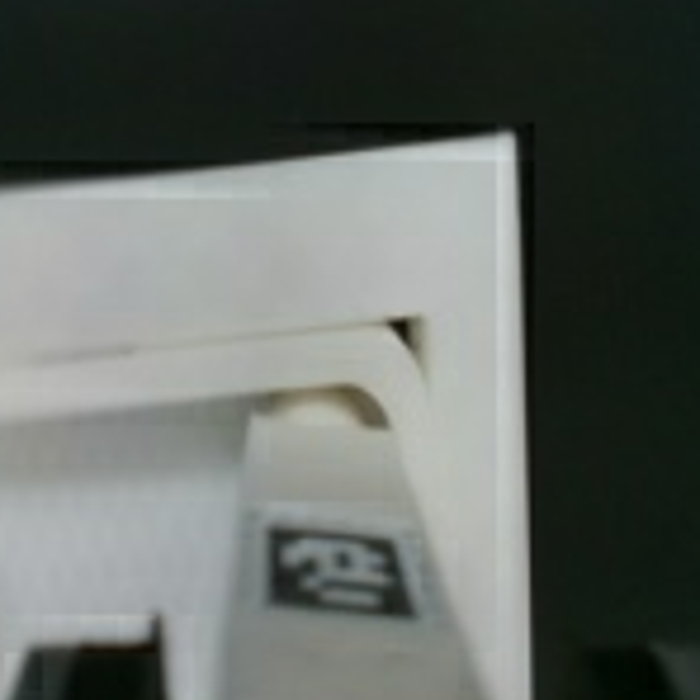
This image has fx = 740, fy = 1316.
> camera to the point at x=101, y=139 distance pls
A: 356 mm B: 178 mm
B
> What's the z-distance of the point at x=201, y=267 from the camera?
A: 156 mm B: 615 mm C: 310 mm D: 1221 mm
A
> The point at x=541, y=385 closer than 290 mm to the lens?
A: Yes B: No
A
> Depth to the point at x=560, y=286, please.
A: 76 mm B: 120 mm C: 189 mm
C
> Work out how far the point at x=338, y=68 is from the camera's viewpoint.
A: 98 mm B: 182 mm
B
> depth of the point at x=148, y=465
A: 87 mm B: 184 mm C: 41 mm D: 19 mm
B
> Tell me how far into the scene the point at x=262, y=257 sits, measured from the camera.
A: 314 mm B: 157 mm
B
